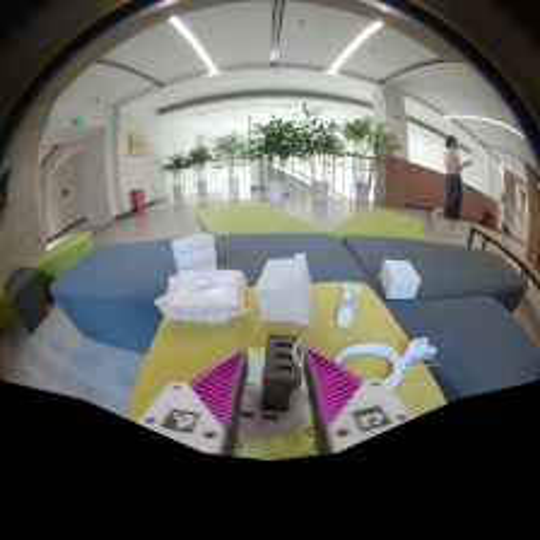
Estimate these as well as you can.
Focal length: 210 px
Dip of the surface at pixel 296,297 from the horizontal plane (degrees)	87
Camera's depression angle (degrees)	30
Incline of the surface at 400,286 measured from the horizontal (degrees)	85
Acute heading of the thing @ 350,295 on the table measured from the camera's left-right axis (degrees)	61
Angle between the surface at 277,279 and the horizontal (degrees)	9
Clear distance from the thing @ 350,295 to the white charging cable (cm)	4.7
